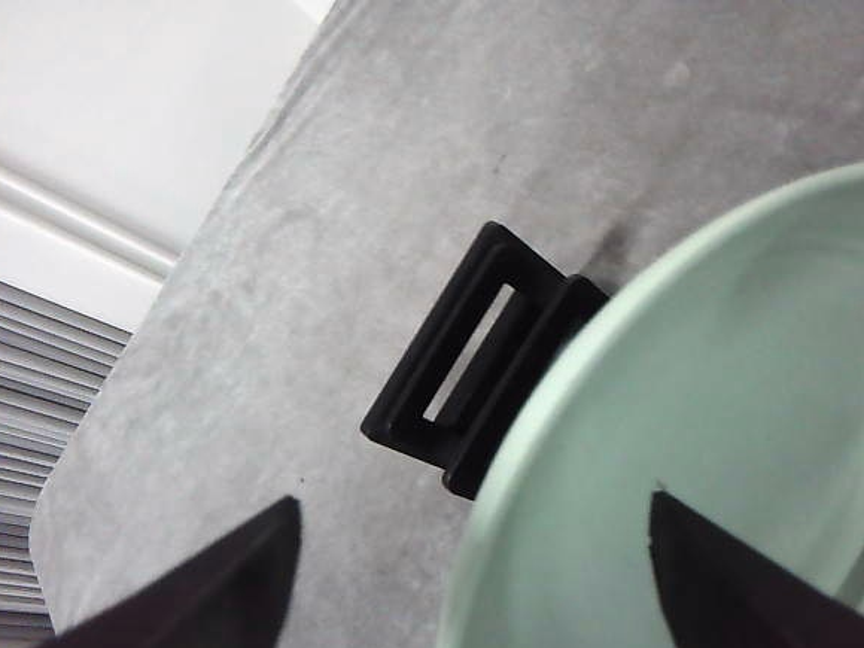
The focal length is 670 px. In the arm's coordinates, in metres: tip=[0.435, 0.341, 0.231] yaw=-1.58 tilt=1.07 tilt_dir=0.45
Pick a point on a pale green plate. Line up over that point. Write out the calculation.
Pale green plate: at (756, 379)
Spot straight below the gripper: (535, 540)
Error right in the picture ≈ 0.041 m
Error up in the picture ≈ 0.039 m
Picture right, in the arm's axes = (cos(yaw), sin(yaw)) = (cos(-1.58), sin(-1.58)) = (-0.009, -1.000)
Picture up, in the arm's axes = (-sin(yaw), cos(yaw)) = (1.000, -0.009)
Move = error right × picture right + error up × picture up = 0.041 × (-0.009, -1.000) + 0.039 × (1.000, -0.009) = (0.039, -0.041) m
New position = tip + move = (0.435, 0.341) + (0.039, -0.041) = (0.474, 0.300) m
Length of the move = √(0.039² + (-0.041)²) = 0.057 m
Lined up to begin with (within 0.02 m)? 0.057 ≥ 0.02, so no
